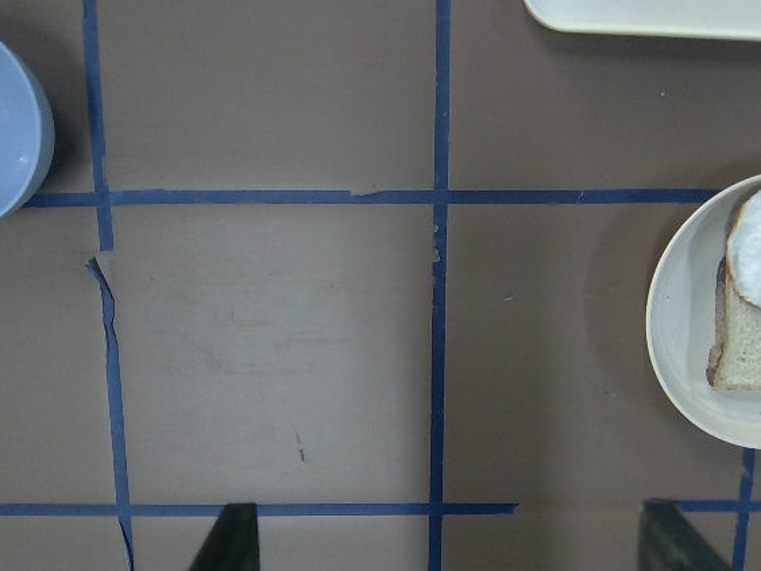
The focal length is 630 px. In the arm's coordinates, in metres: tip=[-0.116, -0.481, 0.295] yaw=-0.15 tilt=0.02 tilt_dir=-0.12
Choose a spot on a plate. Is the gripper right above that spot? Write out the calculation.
Plate: pixel (749, 419)
Spot straight below the gripper: (408, 325)
Gap right in the image: about 0.253 m
Gap up in the image: about -0.073 m
Image right, in the arm's axes = (cos(yaw), sin(yaw)) = (cos(-0.15), sin(-0.15)) = (0.989, -0.149)
Image up, in the arm's axes = (-sin(yaw), cos(yaw)) = (0.149, 0.989)
Move = gap right * image right + gap up * image up = 0.253 * (0.989, -0.149) + (-0.073) * (0.149, 0.989) = (0.239, -0.110) m
New position = tip + move = (-0.116, -0.481) + (0.239, -0.110) = (0.123, -0.591) m
Distance to move = sqrt(0.239^2 + (-0.110)^2) = 0.263 m
Lined up (within 0.02 m)? 0.263 >= 0.02, so no
